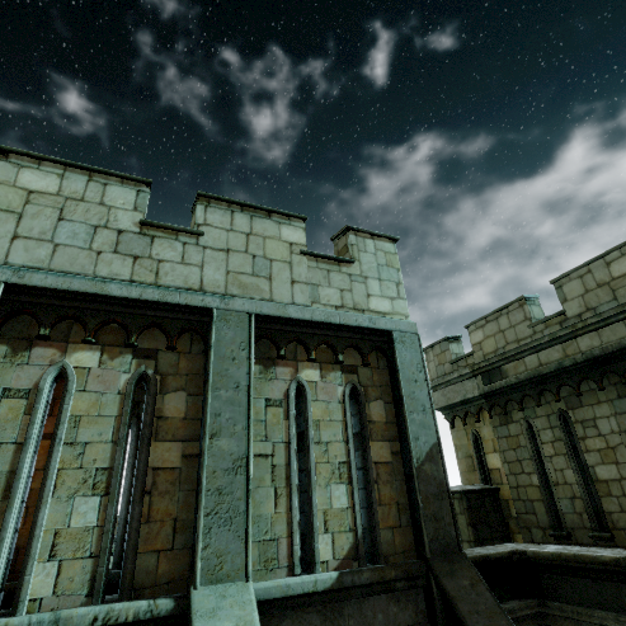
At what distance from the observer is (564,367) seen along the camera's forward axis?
31.4 ft

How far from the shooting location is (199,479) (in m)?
5.12

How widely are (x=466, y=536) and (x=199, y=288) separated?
30.1 ft

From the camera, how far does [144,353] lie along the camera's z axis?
5.64m

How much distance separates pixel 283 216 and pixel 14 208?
13.3 feet

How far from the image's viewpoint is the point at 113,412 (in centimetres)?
523

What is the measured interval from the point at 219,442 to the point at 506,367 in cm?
853

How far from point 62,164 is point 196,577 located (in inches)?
230

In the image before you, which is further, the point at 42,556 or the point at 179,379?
the point at 179,379

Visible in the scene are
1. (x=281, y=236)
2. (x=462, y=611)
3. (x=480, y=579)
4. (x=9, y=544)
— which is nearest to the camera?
(x=9, y=544)

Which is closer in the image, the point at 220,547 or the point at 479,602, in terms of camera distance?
the point at 220,547

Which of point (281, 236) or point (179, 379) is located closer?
point (179, 379)

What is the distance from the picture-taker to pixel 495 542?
10540 millimetres

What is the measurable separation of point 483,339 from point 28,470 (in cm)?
1084

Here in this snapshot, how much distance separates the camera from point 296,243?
7.26 meters

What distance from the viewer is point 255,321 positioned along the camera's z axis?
6.41 metres

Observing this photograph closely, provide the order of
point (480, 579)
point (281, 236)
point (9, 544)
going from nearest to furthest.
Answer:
point (9, 544)
point (480, 579)
point (281, 236)

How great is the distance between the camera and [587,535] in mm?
9090

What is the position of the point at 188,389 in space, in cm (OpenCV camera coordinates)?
(-172, 102, 571)

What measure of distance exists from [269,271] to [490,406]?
321 inches

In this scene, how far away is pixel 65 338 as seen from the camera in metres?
5.31

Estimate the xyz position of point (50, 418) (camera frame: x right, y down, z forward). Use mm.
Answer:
(-4843, 1903, 7671)

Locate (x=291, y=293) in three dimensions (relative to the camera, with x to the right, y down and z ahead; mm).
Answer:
(-364, -344, 6777)
